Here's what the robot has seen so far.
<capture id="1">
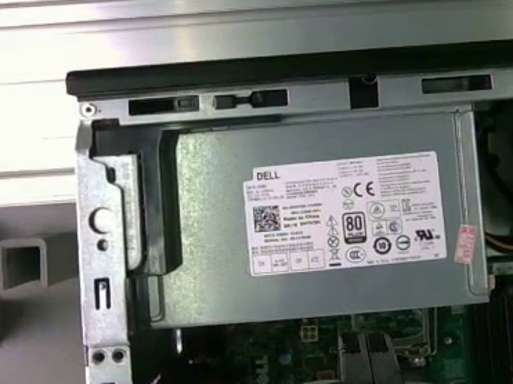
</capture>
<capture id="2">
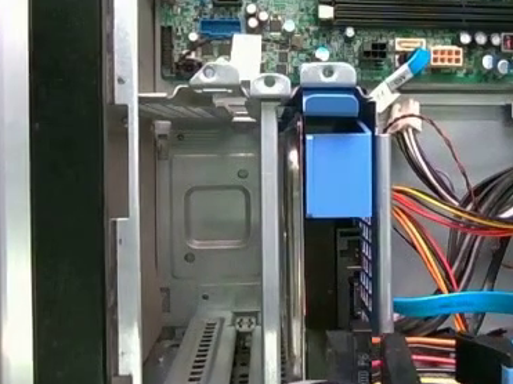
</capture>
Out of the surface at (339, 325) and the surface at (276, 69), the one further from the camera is the surface at (276, 69).
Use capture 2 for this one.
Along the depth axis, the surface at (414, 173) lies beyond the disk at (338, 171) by 146 millimeters.
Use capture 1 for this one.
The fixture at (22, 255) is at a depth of 365 millimeters.
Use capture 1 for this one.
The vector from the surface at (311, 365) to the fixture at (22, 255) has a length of 194 millimeters.
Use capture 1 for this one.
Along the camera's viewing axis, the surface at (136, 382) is 215 millimeters out.
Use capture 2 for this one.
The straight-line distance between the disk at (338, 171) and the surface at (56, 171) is 79 millimeters.
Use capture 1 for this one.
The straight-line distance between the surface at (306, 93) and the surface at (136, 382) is 125 millimeters.
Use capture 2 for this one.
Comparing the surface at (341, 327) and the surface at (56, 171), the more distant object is the surface at (341, 327).
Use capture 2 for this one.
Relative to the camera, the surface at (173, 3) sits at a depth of 298 millimeters.
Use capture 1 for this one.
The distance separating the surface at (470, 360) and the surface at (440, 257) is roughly 171 millimeters.
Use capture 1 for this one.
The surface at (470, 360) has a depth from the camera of 345 millimeters.
